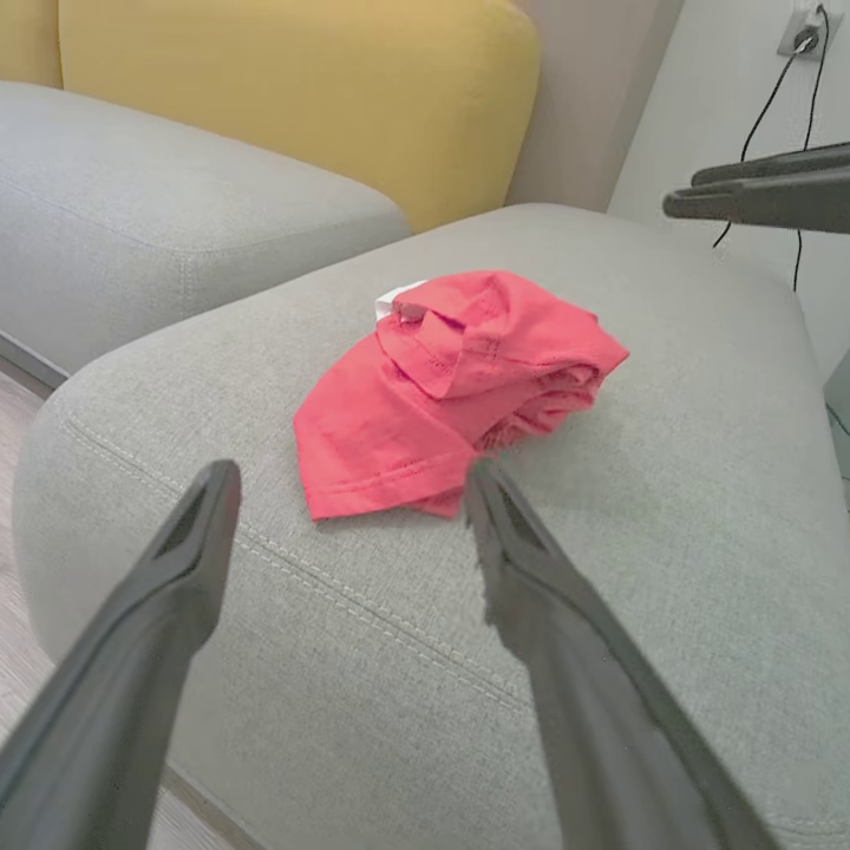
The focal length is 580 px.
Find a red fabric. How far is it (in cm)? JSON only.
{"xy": [490, 358], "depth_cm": 30.5}
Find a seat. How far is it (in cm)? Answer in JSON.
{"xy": [358, 739], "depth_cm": 28.5}
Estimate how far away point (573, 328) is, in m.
0.32
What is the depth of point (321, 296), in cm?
53.6
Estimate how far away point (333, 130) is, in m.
1.09
